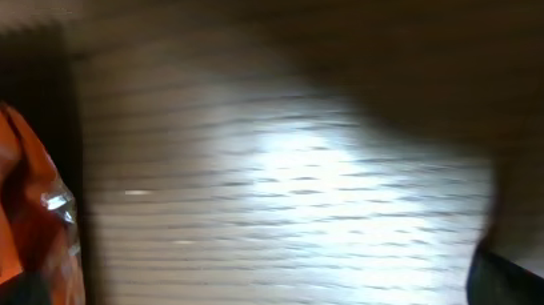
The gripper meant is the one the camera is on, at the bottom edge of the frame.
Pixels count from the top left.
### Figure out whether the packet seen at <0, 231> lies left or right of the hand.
left

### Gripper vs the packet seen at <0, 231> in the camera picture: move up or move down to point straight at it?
up

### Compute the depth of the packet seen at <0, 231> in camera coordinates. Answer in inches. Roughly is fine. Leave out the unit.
4

